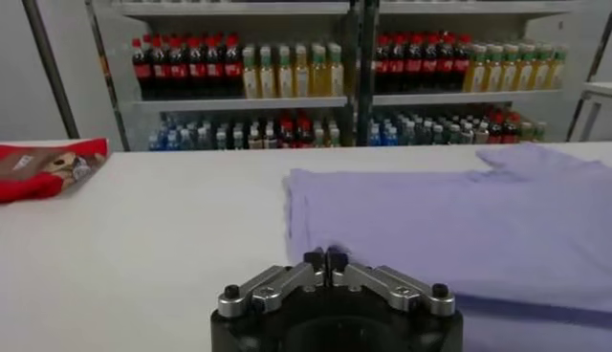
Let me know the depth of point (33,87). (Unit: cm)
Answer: 180.4 cm
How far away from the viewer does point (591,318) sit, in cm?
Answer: 26.7 cm
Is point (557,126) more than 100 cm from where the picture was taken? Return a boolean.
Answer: true
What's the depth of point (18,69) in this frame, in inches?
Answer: 69.1 in
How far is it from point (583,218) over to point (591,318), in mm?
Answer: 185 mm
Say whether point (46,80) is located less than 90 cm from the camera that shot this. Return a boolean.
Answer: false
